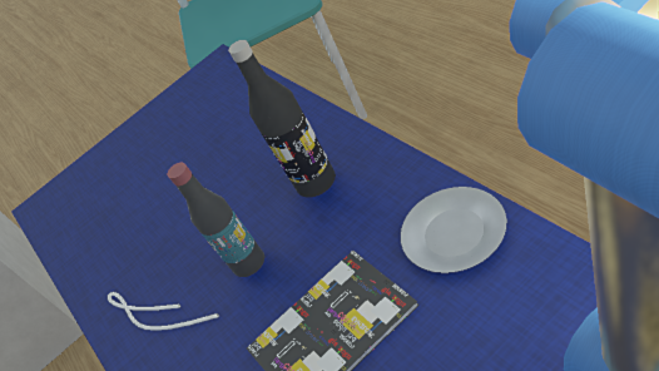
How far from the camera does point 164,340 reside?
1.070m

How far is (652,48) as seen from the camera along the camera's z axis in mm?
370

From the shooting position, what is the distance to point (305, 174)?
3.683 feet

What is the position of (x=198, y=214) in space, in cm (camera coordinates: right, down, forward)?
(-19.4, 4.4, 99.5)

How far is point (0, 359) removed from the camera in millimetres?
1944

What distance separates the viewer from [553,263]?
90.4 centimetres

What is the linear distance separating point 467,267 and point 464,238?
0.060 metres

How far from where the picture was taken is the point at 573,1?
2.155 feet

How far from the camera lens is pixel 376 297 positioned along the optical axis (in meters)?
0.961

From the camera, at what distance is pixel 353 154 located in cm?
119.5

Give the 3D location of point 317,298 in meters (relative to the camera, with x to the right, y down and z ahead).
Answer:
(-0.018, 0.169, 0.998)

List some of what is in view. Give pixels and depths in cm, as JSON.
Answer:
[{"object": "bottle", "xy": [218, 223], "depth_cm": 100.7}]
